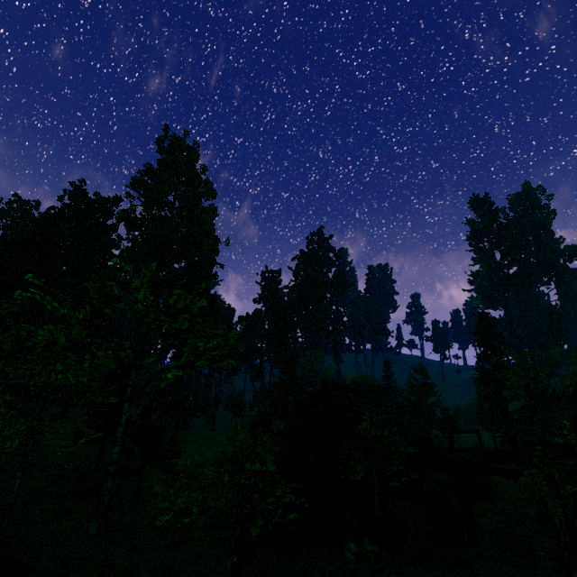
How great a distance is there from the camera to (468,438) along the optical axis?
60375mm

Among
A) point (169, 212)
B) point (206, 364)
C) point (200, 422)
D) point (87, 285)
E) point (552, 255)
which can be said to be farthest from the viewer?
point (552, 255)

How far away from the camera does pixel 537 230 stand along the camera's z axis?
77.2 meters

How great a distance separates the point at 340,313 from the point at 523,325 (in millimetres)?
49778

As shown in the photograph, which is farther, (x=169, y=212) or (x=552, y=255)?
(x=552, y=255)

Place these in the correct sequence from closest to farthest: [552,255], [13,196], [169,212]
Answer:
[169,212], [13,196], [552,255]

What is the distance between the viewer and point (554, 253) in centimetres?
7731

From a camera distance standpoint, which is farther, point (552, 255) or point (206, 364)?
point (552, 255)

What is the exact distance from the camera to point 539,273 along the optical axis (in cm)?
7969

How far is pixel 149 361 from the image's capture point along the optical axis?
35.9ft

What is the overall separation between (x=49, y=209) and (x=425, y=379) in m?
71.2

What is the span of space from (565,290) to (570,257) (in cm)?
869

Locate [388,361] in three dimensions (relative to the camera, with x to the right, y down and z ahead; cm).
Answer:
(2545, 1877, 7369)

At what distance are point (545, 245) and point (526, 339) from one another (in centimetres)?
2574

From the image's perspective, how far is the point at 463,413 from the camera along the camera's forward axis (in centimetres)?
6988

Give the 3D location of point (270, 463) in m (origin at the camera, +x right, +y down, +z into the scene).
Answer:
(-0.49, 4.61, 7.58)

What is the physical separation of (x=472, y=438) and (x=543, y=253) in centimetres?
5040

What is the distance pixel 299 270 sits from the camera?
74938 millimetres

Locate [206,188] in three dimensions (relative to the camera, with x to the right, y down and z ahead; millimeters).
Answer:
(-16450, -19866, 57531)

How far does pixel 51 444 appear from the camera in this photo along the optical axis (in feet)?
102

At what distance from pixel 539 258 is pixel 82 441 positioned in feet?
310

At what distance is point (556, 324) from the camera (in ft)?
225

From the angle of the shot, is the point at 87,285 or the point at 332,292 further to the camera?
the point at 332,292
